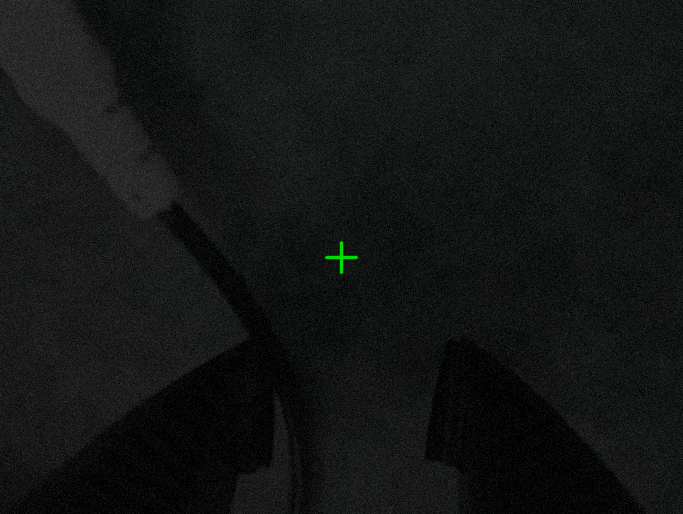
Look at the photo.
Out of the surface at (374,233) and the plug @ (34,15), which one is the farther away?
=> The surface at (374,233).
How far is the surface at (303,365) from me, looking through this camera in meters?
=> 0.135 meters.
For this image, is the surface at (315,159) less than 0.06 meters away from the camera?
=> No.
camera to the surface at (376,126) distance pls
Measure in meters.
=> 0.123 meters.
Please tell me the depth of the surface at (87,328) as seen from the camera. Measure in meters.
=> 0.132 meters.
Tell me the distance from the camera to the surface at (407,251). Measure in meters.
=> 0.129 meters.
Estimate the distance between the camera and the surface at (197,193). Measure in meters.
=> 0.125 meters.
